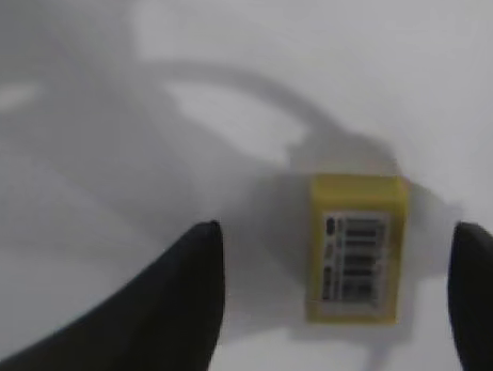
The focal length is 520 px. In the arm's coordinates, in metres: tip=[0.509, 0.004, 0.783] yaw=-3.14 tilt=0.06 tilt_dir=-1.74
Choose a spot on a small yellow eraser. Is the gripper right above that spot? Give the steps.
Small yellow eraser: at (355, 250)
Where the gripper would land: (336, 275)
Offset right in the image ≈ 0.005 m
Offset up in the image ≈ 0.006 m
Image right, in the arm's axes = (cos(yaw), sin(yaw)) = (cos(-3.14), sin(-3.14)) = (-1.000, -0.002)
Image up, in the arm's axes = (-sin(yaw), cos(yaw)) = (0.002, -1.000)
Move = offset right × image right + offset up × image up = 0.005 × (-1.000, -0.002) + 0.006 × (0.002, -1.000) = (-0.005, -0.006) m
Goal = tip + move = (0.509, 0.004) + (-0.005, -0.006) = (0.504, -0.002) m
Length of the move = √((-0.005)² + (-0.006)²) = 0.008 m
Lined up (within 0.02 m)? 0.008 < 0.02, so yes
